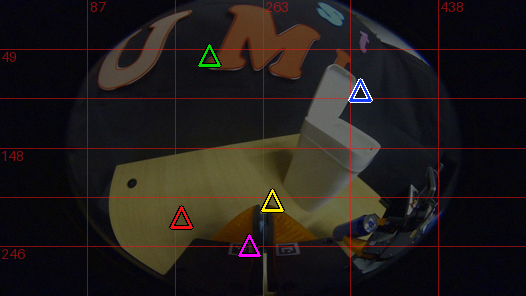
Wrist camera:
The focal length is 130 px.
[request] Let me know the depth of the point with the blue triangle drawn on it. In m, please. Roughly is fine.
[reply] Somewhere near 0.62 m.
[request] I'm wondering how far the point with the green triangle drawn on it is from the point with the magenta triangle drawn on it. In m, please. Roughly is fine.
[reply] I'd say 0.47 m.
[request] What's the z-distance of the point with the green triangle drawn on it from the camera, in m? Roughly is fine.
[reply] Looks like 0.28 m.
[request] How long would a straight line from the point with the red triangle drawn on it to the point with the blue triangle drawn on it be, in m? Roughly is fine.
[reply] Estimated: 1.20 m.
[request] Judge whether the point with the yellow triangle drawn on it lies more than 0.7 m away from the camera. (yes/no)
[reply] No
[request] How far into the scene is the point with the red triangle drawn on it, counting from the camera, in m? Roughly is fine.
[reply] The point with the red triangle drawn on it sits about 0.32 m away.
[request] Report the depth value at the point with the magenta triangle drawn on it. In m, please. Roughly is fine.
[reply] Around 0.06 m.
